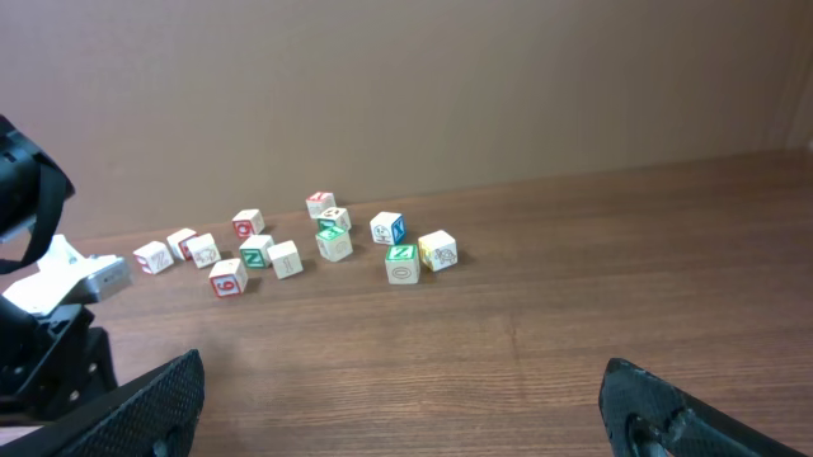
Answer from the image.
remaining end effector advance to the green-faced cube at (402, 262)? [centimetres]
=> 29.9cm.
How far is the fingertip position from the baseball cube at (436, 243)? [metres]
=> My estimate: 0.349m.
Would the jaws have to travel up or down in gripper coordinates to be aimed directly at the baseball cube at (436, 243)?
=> It's down.
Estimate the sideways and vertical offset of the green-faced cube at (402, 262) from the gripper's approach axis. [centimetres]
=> You'd move 0.2cm to the left and 13.7cm down.
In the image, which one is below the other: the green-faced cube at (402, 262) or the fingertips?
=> In the image, the fingertips are below the green-faced cube at (402, 262).
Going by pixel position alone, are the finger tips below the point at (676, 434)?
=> No.
